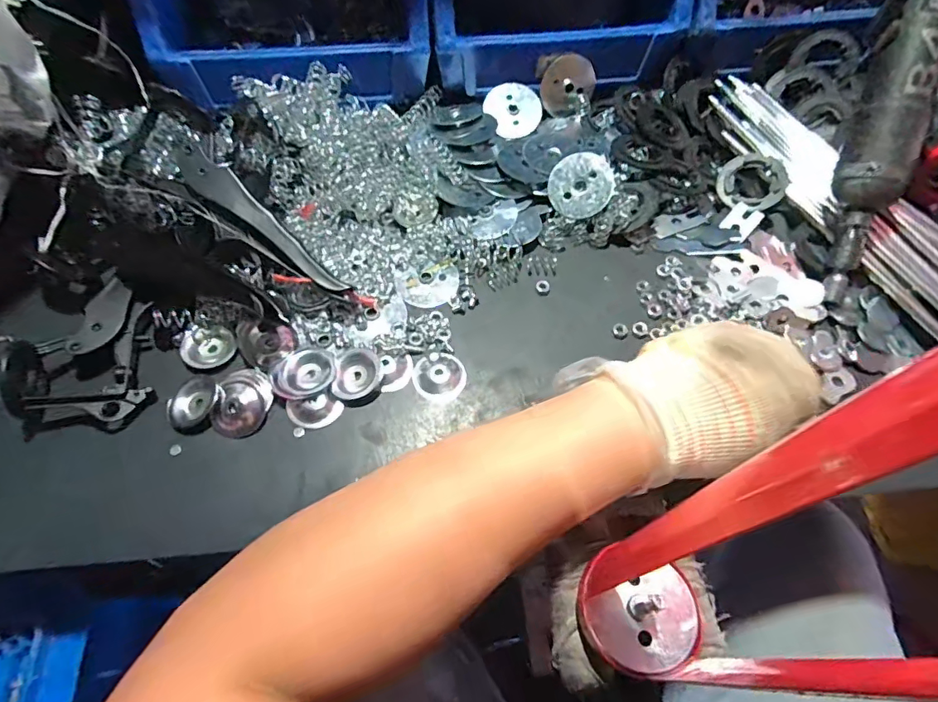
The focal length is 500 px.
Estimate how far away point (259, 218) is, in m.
0.31
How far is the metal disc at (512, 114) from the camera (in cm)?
40.9
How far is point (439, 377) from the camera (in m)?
0.32
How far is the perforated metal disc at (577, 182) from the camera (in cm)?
37.0
